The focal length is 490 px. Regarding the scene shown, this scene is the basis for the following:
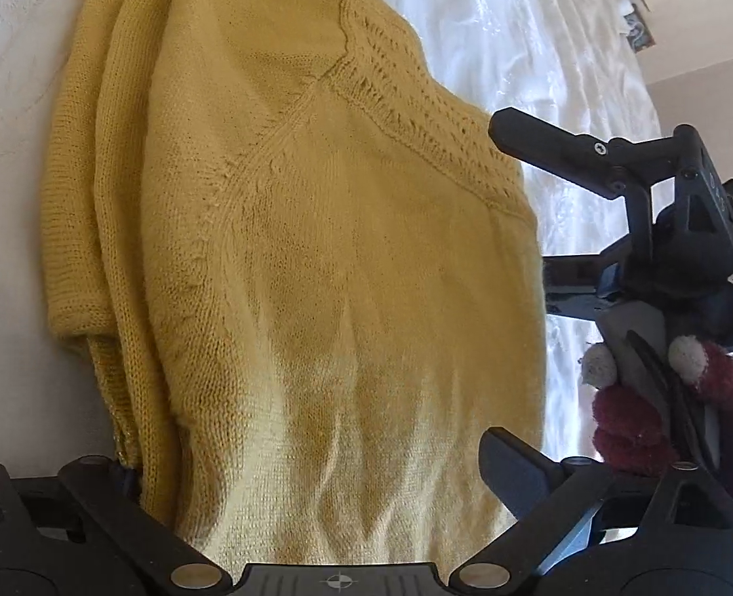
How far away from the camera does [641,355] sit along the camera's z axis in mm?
185

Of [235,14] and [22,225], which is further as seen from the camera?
[235,14]

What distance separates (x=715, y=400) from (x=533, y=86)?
0.952 feet

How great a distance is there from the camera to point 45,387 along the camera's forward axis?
9.3cm

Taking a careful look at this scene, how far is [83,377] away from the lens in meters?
0.103

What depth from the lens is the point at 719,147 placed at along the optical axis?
67.14 inches

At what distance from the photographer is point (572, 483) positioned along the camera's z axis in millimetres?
85

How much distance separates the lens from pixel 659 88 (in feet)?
6.438

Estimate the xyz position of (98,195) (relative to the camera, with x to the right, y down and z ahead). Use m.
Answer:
(-0.066, -0.026, 0.106)

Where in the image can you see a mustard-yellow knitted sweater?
[292, 250]

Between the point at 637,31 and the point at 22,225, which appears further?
the point at 637,31

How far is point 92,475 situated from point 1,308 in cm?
4.3

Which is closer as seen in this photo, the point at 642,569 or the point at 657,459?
the point at 642,569

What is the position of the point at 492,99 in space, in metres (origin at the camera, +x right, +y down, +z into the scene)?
(0.083, -0.130, 0.295)

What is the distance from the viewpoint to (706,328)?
176mm

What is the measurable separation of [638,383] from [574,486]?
0.442 ft

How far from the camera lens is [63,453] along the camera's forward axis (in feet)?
0.311

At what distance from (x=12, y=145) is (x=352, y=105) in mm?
112
